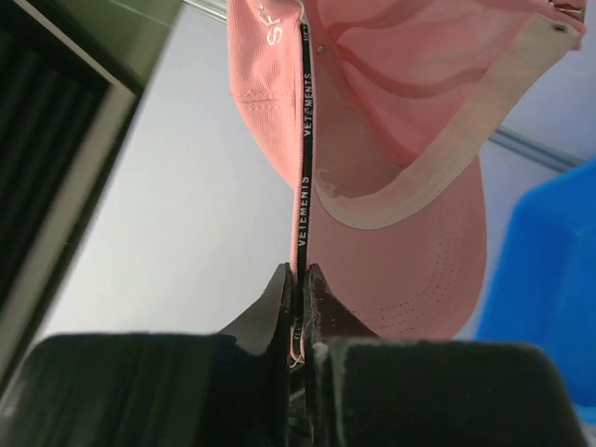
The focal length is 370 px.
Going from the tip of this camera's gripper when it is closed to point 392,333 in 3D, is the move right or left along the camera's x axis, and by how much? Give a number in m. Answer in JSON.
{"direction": "right", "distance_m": 0.051}

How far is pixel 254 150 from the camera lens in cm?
77.2

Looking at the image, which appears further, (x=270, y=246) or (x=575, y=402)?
(x=270, y=246)

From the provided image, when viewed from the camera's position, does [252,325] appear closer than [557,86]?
Yes

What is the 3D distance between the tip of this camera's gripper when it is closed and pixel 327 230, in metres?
0.051

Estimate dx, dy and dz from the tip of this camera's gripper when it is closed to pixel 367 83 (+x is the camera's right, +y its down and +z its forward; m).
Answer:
(0.041, -0.108, 0.075)

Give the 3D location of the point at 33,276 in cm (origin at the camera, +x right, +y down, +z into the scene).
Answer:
(-155.5, 28.0, 208.8)

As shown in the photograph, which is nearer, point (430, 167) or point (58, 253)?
point (430, 167)

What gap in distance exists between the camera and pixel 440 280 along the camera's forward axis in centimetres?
21.9

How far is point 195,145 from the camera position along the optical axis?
775mm

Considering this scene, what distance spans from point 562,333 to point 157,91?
0.929m

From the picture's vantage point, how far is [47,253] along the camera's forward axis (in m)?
2.078

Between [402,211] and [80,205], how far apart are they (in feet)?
7.453

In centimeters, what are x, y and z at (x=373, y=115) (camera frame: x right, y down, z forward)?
(4.6, -7.1, 22.9)

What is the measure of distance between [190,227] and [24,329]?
77.42 inches

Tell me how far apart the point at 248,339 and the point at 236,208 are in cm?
70.6

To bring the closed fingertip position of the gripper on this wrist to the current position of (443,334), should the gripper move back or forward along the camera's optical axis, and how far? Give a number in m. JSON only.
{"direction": "forward", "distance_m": 0.060}

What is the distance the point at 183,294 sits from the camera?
0.766 m

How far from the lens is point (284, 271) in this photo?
0.135 metres

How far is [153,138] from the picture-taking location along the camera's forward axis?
0.779 m

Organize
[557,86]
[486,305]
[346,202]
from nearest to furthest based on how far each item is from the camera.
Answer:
1. [346,202]
2. [557,86]
3. [486,305]

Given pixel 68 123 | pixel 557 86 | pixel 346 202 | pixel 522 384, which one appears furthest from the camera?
pixel 68 123

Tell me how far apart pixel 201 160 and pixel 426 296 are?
0.655m

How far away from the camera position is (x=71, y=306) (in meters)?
0.771

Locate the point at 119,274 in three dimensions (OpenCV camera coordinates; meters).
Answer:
(-0.387, 0.099, 0.771)

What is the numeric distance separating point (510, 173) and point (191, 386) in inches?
33.98

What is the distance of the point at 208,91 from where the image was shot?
778mm
